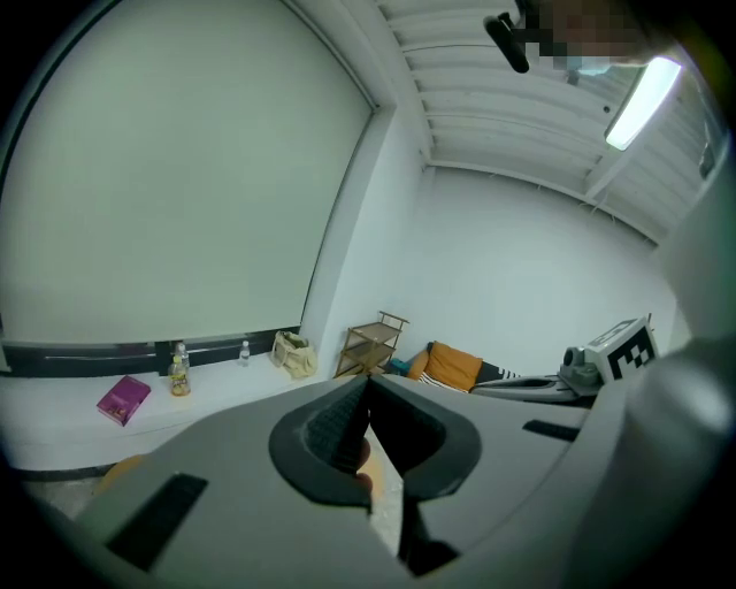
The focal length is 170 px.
Input: I need to know which of point (493, 312) and point (288, 321) is farther from the camera. Use a full sentence.
Output: Of the pair point (493, 312) and point (288, 321), the one farther out is point (493, 312).
Input: What depth would a depth sensor at the camera report for point (276, 247)? I need it in feet. No need to be exact. Use a full sentence.
Output: The scene depth at point (276, 247) is 3 ft.
Input: Depth estimate for point (459, 265), please. I need it in feet. No need to be exact. Use a full sentence.
Output: Point (459, 265) has a depth from the camera of 6 ft.
Input: Work out how far point (247, 178) is from the camera's viewpoint. I need it in feet. No need to be exact. Use a full sentence.
Output: Measured from the camera, point (247, 178) is 2 ft away.
